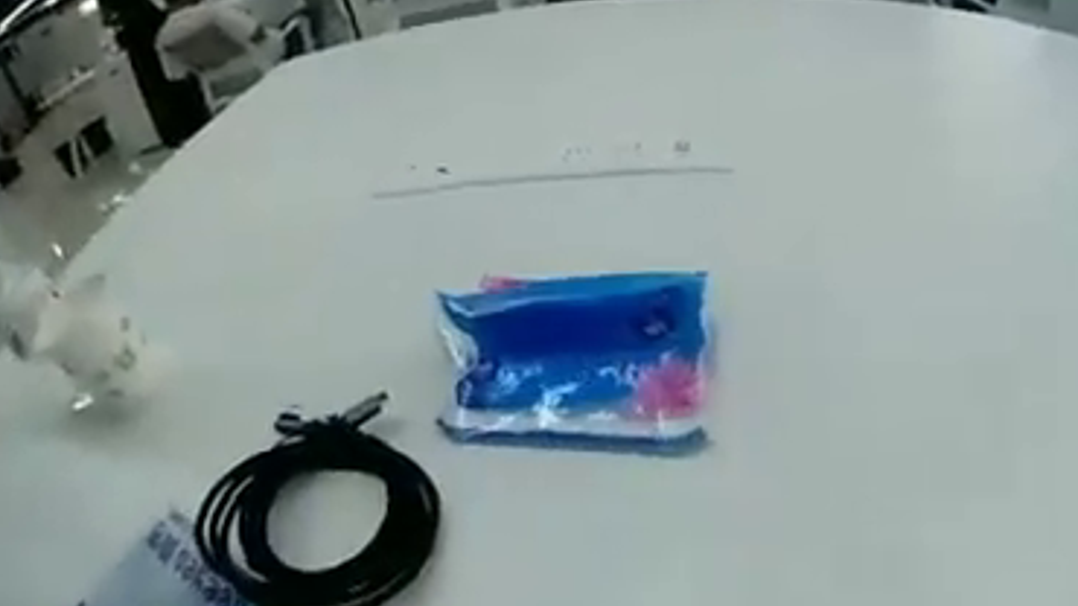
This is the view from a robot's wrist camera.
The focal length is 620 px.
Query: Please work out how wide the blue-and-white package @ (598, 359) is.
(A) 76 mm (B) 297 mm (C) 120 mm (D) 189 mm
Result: A
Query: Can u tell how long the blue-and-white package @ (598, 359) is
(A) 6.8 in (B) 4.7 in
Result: B
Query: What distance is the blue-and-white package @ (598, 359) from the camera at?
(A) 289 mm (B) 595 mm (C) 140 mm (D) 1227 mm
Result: A
